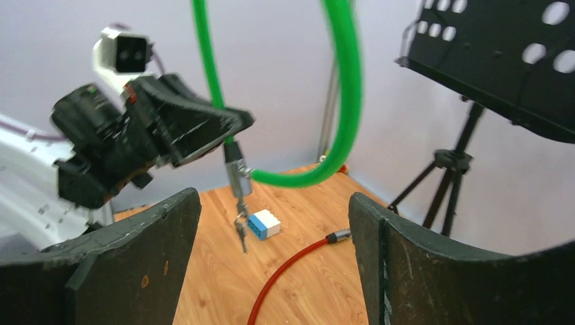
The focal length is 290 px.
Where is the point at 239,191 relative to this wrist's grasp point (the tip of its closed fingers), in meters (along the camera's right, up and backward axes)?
(-0.040, -0.014, -0.152)

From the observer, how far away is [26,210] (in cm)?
43.0

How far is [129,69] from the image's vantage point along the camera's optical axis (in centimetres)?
31.2

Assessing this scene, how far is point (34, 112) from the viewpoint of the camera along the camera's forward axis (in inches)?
23.99

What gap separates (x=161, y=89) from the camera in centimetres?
30.1

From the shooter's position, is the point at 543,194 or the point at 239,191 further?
the point at 543,194

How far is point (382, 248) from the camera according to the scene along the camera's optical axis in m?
0.096

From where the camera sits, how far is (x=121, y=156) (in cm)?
34.2

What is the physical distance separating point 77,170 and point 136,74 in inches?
5.77

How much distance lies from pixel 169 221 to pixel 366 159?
0.897m

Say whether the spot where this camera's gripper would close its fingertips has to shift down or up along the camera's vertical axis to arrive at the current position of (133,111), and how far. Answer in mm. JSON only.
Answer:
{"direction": "up", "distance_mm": 69}

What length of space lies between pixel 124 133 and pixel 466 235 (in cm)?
77.1

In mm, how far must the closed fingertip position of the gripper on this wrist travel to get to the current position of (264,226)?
573

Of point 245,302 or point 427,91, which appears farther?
point 427,91

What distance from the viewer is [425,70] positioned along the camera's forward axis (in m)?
0.512

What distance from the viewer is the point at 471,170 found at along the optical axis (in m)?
0.676

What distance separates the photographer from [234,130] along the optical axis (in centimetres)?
27.9

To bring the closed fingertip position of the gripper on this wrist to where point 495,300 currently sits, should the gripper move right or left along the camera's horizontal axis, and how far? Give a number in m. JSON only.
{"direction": "right", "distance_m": 0.043}

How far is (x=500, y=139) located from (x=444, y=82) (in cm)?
27.7

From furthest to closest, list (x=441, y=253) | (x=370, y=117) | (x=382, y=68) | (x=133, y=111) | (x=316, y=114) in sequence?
1. (x=316, y=114)
2. (x=370, y=117)
3. (x=382, y=68)
4. (x=133, y=111)
5. (x=441, y=253)

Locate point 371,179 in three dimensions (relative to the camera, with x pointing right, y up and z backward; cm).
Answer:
(28.3, -6.2, -95.1)

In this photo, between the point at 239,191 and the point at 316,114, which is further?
the point at 316,114

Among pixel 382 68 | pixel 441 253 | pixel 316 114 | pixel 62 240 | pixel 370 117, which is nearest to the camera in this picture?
pixel 441 253

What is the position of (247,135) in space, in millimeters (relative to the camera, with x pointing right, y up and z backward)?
(-118, 81, -920)

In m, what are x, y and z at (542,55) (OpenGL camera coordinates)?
(0.293, 0.119, -0.328)

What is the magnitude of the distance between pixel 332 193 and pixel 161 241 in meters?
0.827

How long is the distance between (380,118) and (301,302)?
56.8 cm
